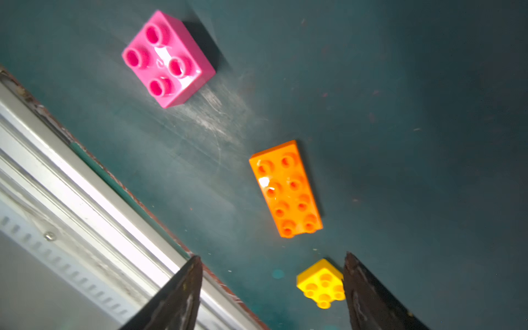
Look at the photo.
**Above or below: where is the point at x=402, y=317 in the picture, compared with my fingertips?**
below

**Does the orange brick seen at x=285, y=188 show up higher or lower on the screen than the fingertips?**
higher

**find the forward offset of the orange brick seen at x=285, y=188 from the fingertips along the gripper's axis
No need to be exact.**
4 cm

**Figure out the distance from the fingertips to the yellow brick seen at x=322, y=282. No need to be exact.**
8 cm

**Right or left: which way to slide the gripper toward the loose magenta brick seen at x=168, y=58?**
left

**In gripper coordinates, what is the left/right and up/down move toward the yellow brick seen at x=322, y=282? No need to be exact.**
4 cm to the right, 6 cm down

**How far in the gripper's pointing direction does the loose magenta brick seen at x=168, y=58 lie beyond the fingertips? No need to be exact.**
4 cm

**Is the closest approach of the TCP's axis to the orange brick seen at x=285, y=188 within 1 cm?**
no

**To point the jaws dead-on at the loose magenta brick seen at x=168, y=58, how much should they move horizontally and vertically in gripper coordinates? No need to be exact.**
5 cm to the left, 9 cm up

